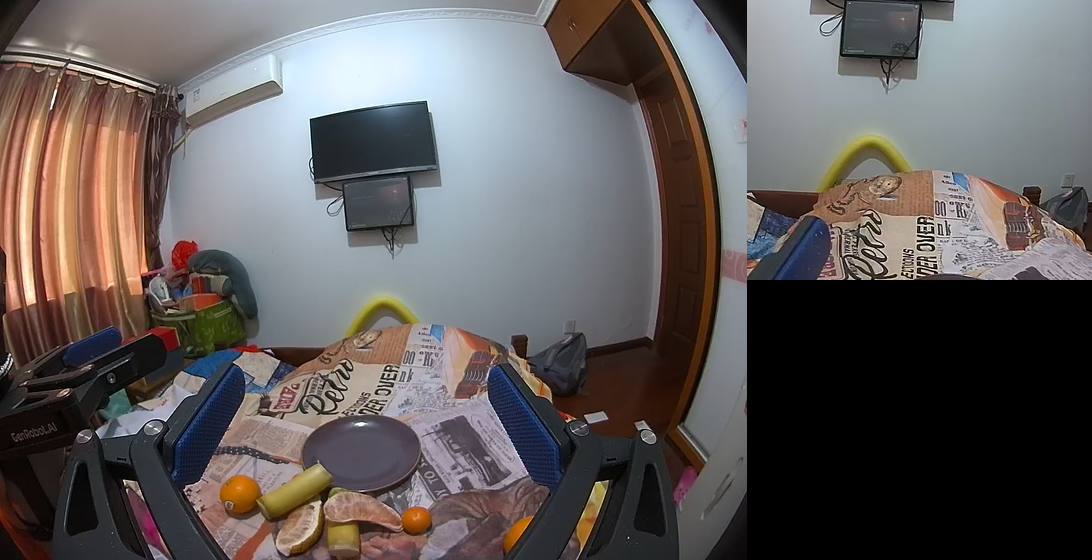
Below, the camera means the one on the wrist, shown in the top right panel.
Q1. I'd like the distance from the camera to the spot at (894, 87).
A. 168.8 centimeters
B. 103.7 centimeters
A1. A.

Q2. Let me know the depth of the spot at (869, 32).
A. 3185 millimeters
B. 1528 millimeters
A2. B.

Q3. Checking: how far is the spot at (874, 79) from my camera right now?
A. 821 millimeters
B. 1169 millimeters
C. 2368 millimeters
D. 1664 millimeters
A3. D.

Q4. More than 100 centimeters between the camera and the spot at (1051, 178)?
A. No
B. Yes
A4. B.

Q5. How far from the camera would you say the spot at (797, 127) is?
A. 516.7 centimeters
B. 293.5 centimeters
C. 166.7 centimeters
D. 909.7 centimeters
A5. C.

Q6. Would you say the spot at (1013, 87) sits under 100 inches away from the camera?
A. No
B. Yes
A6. B.

